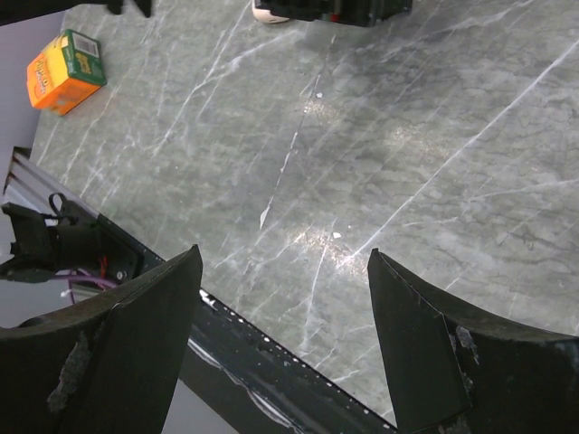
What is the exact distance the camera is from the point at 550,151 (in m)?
0.27

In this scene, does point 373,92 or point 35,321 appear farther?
point 373,92

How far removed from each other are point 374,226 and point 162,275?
24.8 centimetres

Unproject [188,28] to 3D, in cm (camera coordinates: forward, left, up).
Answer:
(44.9, 13.7, 23.8)

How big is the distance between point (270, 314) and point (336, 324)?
0.07 metres

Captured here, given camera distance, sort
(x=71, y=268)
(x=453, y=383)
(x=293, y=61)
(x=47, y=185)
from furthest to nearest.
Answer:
(x=47, y=185), (x=71, y=268), (x=293, y=61), (x=453, y=383)

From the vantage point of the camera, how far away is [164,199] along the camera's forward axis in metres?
0.46

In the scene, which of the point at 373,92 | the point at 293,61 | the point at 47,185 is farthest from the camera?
the point at 47,185

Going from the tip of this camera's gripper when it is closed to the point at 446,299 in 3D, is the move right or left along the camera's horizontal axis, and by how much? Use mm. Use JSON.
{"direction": "right", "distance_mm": 44}

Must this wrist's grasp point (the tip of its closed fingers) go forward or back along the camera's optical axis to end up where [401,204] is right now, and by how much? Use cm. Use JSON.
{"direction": "forward", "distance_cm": 17.0}

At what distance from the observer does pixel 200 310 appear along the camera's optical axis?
42.9 cm

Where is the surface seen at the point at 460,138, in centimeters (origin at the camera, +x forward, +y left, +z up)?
(29.8, -13.8, 6.4)

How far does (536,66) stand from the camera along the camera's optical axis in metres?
0.27

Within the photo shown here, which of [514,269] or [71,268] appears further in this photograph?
[71,268]

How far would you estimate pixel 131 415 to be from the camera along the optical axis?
0.09m

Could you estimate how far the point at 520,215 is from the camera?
0.904ft

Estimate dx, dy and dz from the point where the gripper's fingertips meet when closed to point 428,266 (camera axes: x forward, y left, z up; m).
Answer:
(0.158, -0.120, -0.026)

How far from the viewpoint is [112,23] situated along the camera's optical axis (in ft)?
1.72

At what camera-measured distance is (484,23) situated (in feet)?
0.95

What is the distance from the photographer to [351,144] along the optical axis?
0.34 m

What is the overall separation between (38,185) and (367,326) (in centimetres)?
60.7

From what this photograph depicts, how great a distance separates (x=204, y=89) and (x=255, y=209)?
0.548 ft

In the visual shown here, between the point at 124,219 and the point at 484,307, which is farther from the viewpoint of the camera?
the point at 124,219

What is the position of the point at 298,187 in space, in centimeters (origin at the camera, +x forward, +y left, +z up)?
(36.9, -0.3, 2.8)

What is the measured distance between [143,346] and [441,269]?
0.27 m

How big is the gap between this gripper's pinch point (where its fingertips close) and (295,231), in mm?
221

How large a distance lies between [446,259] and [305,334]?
158 millimetres
